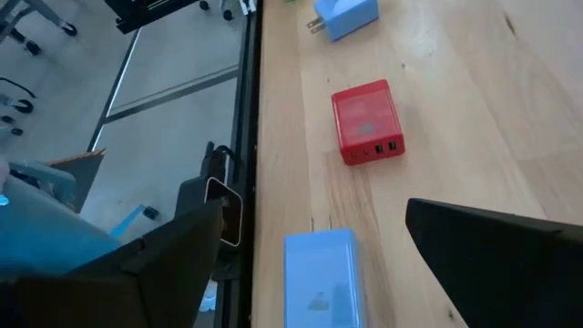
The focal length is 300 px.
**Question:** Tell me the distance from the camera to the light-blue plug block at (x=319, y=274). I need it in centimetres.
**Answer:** ~17.6 centimeters

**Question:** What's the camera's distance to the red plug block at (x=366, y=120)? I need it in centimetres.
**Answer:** ~21.9 centimeters

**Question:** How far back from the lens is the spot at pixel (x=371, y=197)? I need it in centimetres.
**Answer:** ~21.7 centimeters

